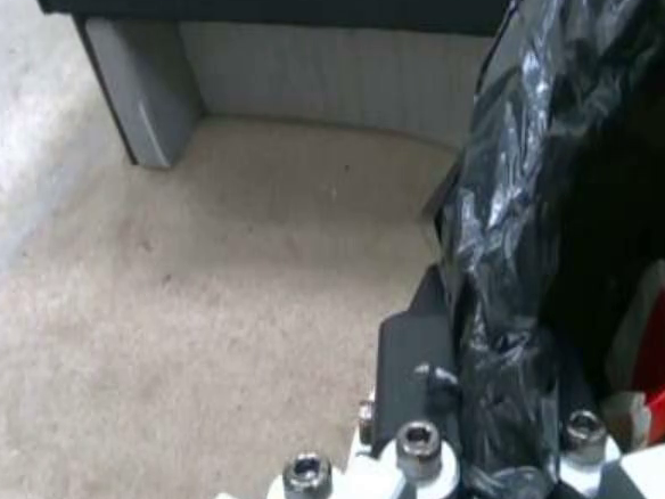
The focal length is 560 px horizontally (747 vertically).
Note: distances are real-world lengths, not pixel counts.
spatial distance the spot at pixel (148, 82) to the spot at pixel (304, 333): 376 mm
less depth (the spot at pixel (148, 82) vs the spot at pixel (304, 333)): the spot at pixel (304, 333)
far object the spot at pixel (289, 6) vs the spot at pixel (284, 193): the spot at pixel (284, 193)
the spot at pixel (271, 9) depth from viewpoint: 627 mm
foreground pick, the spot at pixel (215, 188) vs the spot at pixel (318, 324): the spot at pixel (318, 324)
